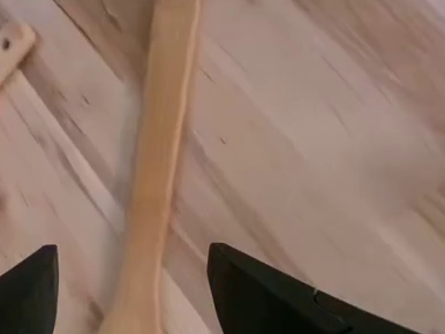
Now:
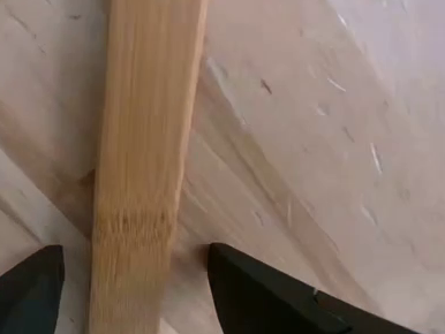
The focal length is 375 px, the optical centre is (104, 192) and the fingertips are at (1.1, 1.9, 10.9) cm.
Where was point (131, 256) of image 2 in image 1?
[144, 223]
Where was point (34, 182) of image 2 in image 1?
[104, 186]
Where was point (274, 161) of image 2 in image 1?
[229, 180]
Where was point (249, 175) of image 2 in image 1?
[216, 188]
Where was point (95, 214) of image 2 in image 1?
[131, 200]
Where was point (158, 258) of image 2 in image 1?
[157, 221]
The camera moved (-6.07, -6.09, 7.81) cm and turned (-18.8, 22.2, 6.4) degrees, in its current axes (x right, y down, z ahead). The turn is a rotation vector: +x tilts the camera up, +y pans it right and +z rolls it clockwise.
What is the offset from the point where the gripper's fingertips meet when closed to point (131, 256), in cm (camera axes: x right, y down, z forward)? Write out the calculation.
Match in image 1: (144, 223)
Lens distortion: small
Corrected for the turn = (144, 223) rotated by (18.8, -22.2, -6.4) degrees = (-10, 99)
Shift in y = 99 − 256 = -157 px
Pixels from centre = 99 − 192 = -93 px
Depth = (focal length × move down − pixels from centre × move ahead) / shift = (375 × (-6.09) − (-93) × 7.81) / (-157) = (-2283.75 − (-726.33)) / (-157) = -1557.42 / (-157) = 9.9 cm
Right of the camera = (x − centre x) × depth / focal length = (131 − 104) × 9.9 / 375 = 0.7 cm
Down from the camera = (y − centre y) × depth / focal length = (256 − 192) × 9.9 / 375 = 1.7 cm
From the fingertips = (right, down, depth) − fingertips = (0.7, 1.7, 9.9) − (1.1, 1.9, 10.9) = (-0.4, -0.2, -1.0) cm
Between the fingers? yes
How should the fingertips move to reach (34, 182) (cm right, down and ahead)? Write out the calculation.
Match in image 1: (104, 186)
Lens distortion: small
Corrected for the turn = (104, 186) rotated by (18.8, -22.2, -6.4) degrees = (-64, 59)
Shift in y = 59 − 182 = -123 px
Pixels from centre = 59 − 192 = -133 px
Depth = (focal length × move down − pixels from centre × move ahead) / shift = (375 × (-6.09) − (-133) × 7.81) / (-123) = (-2283.75 − (-1038.73)) / (-123) = -1245.02 / (-123) = 10.1 cm
Right of the camera = (x − centre x) × depth / focal length = (34 − 104) × 10.1 / 375 = -1.9 cm
Down from the camera = (y − centre y) × depth / focal length = (182 − 192) × 10.1 / 375 = -0.3 cm
From the fingertips = (right, down, depth) − fingertips = (-1.9, -0.3, 10.1) − (1.1, 1.9, 10.9) = (-3.0, -2.2, -0.8) cm
Between the fingers? no
